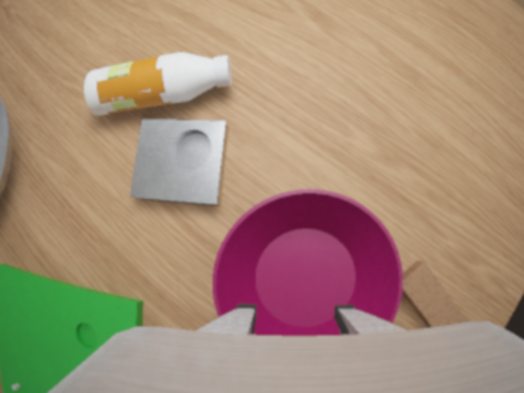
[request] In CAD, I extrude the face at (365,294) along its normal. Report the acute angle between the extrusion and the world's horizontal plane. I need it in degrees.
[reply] 29
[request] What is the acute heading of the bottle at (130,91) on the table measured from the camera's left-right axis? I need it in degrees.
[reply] 5
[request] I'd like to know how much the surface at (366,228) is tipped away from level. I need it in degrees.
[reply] 63
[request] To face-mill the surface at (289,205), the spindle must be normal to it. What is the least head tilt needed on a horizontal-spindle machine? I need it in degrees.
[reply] 27
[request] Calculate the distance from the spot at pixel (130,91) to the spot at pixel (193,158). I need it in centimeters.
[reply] 9.1
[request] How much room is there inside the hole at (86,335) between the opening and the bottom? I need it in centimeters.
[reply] 0.8
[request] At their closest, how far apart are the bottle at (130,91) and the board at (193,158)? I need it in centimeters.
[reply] 1.2
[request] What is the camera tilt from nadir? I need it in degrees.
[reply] 9
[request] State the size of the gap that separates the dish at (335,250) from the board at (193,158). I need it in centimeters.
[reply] 4.0
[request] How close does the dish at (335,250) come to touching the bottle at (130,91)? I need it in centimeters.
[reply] 12.1
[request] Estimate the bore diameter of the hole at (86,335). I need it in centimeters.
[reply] 2.8
